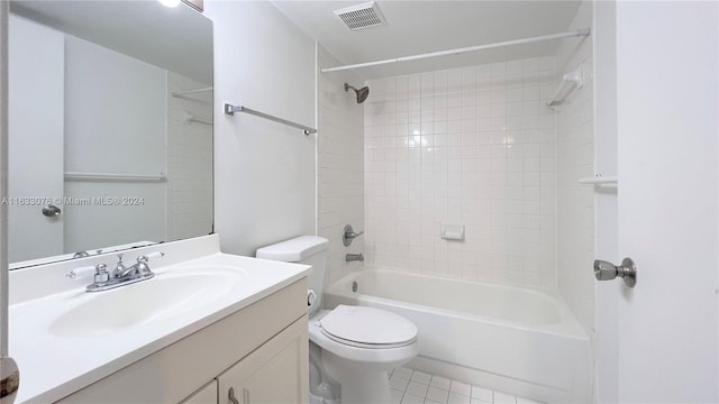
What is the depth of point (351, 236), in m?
2.297
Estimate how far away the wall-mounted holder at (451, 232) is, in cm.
234.0
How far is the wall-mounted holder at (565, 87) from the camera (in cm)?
158.6
